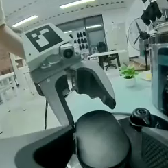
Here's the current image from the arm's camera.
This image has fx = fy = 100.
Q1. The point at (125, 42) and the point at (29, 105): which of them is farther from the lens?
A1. point at (125, 42)

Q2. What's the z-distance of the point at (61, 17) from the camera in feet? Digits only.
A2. 14.9

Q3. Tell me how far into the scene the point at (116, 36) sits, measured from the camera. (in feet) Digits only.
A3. 13.2

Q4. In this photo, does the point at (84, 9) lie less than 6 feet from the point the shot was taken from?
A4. no

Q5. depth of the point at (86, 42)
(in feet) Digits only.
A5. 15.7

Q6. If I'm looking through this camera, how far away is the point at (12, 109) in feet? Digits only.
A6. 7.4

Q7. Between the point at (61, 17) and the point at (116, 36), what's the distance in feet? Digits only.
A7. 9.3

